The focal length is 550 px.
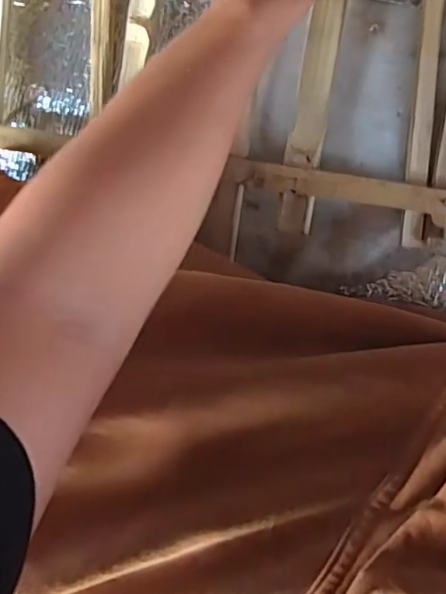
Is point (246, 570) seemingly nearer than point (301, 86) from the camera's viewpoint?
Yes

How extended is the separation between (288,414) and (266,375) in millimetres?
24

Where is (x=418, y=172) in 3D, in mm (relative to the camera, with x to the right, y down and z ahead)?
(156, -99, 413)

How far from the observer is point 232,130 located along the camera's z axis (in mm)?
298

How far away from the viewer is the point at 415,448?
348 mm

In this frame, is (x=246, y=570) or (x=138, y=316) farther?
(x=246, y=570)

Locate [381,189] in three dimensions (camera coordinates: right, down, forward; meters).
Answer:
(0.123, -0.084, 0.406)

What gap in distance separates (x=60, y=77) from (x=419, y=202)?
0.305 meters

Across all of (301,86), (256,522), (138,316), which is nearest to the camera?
(138,316)

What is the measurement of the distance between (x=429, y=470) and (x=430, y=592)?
6.6cm

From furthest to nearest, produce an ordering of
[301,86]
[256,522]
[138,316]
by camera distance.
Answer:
[301,86] → [256,522] → [138,316]

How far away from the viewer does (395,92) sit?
400 mm

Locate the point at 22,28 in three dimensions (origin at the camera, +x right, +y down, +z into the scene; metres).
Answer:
(-0.163, -0.220, 0.433)

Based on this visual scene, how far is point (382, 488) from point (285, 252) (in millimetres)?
192

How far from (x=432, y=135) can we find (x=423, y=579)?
28.6cm

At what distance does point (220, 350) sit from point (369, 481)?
0.376ft

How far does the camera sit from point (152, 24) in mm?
397

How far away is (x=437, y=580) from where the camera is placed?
11.63 inches

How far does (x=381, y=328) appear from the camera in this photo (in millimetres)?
356

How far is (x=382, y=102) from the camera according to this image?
0.405 meters

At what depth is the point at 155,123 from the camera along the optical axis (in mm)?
271

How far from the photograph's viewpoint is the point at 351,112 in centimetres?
41.4
